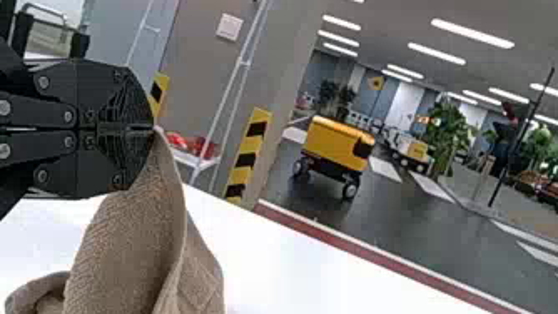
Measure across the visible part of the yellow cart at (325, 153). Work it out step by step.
True size ≈ 68.2 cm
Edges: (304, 144), (362, 169)
Size in pixels = sqrt((362 - 304)^2 + (169 - 144)^2) = 63 px
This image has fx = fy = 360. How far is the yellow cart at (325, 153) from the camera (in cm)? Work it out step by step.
Depth = focal length * true size / size in pixels = 360 * 68.2 / 63 = 389.7 cm
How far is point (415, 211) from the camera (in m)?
4.540
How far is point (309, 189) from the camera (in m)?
3.952
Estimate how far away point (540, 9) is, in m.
4.000
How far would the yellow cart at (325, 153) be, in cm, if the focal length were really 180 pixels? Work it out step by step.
Depth = focal length * true size / size in pixels = 180 * 68.2 / 63 = 194.9 cm
